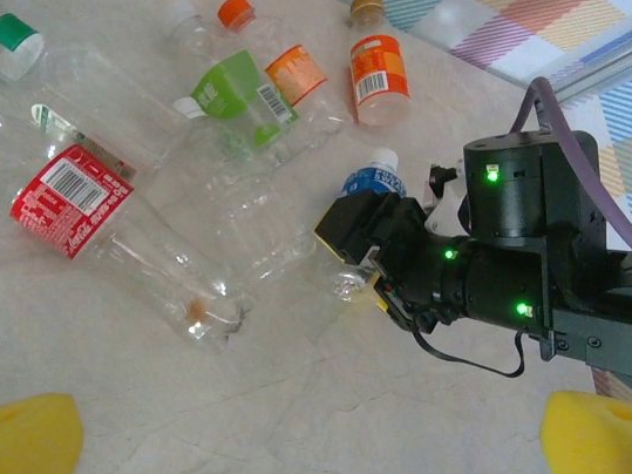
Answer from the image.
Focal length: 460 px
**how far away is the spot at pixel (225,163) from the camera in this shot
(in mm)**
about 389 mm

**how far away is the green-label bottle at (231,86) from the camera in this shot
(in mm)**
about 368 mm

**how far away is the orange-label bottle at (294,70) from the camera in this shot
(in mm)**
about 412 mm

